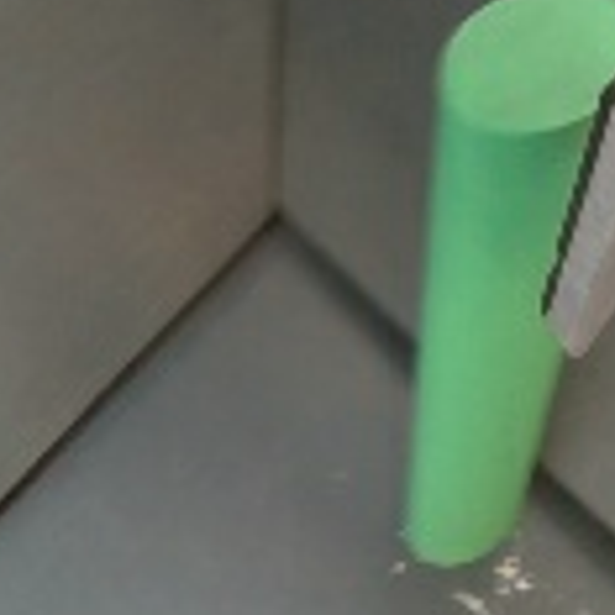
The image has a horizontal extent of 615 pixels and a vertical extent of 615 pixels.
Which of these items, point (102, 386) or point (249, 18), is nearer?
point (102, 386)

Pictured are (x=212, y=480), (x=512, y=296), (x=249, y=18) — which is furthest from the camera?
(x=249, y=18)

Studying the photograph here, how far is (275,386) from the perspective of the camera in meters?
0.304

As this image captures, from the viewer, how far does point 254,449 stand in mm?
293

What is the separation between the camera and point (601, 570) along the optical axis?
26.8 centimetres

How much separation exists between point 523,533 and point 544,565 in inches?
0.40

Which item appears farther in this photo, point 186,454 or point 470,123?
point 186,454

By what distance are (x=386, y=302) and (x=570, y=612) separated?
0.101 m

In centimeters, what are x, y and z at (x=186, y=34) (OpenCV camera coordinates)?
(-4.5, -7.7, 30.6)

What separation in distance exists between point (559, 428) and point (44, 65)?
0.196 metres

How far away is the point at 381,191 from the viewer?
0.303m

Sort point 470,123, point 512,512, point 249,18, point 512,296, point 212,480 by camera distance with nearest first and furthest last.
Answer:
point 470,123, point 512,296, point 512,512, point 212,480, point 249,18

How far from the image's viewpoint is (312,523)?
280mm

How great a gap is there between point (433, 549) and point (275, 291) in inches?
3.91

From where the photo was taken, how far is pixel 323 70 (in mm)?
316

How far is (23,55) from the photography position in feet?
0.911

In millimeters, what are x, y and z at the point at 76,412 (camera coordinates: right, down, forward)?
(-80, 27, 290)

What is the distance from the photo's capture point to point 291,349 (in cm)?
31.1

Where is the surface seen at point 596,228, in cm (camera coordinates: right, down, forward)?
(4.3, -0.9, 12.1)

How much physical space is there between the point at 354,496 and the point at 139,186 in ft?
0.371

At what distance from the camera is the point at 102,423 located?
11.78 inches

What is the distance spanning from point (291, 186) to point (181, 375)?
0.070 meters

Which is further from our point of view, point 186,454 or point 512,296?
point 186,454
